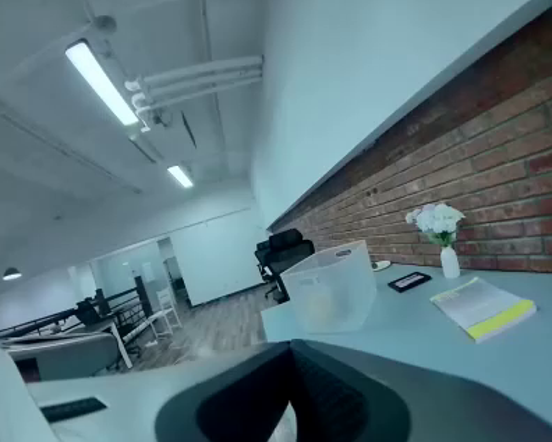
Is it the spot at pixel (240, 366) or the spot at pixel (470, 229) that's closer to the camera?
the spot at pixel (240, 366)

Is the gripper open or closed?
The gripper's state isn't clear from this view.

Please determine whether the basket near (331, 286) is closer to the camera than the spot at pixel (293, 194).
yes

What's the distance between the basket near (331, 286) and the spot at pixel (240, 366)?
0.57 metres

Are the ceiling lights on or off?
The ceiling lights are on.

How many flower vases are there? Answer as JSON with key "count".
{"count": 1}

